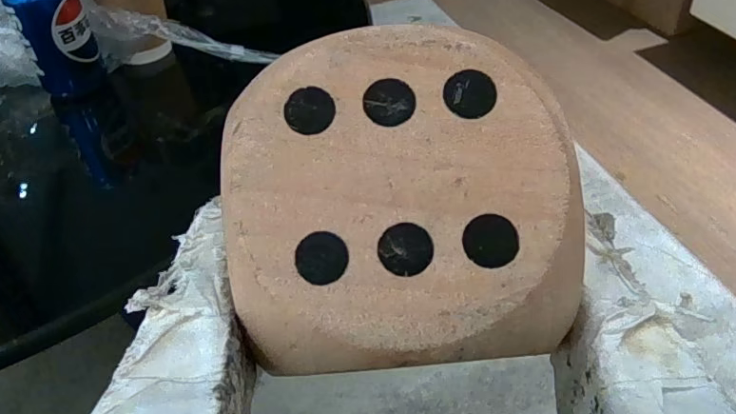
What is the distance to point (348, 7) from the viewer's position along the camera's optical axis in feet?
2.355

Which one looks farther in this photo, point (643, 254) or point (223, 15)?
point (643, 254)

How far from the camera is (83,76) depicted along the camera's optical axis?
600 mm

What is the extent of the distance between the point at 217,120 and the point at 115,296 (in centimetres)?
21.3

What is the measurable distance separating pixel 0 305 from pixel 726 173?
45.27 inches

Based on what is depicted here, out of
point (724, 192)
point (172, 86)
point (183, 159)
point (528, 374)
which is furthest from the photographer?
point (724, 192)

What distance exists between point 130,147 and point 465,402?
0.526 metres

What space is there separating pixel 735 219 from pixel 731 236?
0.043 metres

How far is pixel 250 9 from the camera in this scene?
2.400 feet

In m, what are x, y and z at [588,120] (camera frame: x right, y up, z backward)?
(0.441, 0.173, -1.267)

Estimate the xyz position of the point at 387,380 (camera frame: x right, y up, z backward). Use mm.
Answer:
(24, -238, -825)

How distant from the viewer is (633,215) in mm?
1041

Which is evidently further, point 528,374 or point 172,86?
point 528,374

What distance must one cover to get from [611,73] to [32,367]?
1.281m

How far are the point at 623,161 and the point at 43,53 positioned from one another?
98.2 cm

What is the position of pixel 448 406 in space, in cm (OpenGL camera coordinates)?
(10.3, -26.3, -79.2)

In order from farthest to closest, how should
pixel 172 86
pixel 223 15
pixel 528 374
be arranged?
1. pixel 528 374
2. pixel 223 15
3. pixel 172 86

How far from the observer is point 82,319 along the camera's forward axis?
1.290ft

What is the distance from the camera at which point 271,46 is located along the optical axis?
0.661 metres

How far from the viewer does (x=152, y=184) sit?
494 millimetres

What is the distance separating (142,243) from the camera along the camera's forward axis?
1.444ft

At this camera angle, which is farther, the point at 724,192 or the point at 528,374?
the point at 724,192

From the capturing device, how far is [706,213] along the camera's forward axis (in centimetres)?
104.5
